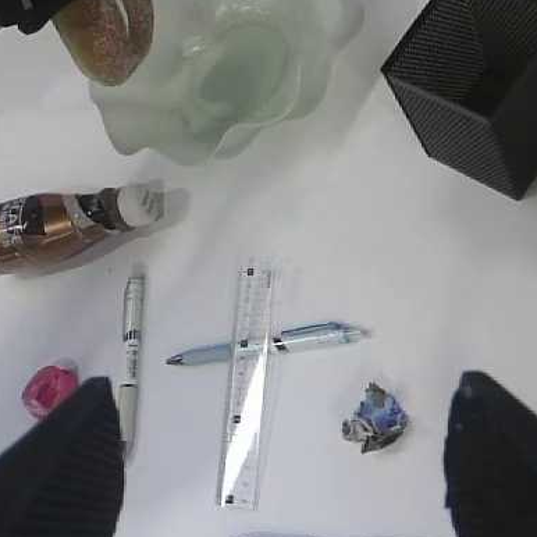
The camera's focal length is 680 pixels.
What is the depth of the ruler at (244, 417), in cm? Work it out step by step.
Real size ≈ 16.4 cm
Edge pixels: (236, 506), (259, 264)
Size in the image = √((259 - 236)² + (506 - 264)²) = 243 px
Distance from the camera = focal length × real size / size in the image = 680 × 16.4 / 243 = 45.9 cm
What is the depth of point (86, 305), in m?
0.56
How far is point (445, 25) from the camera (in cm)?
39.8
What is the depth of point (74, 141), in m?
0.64
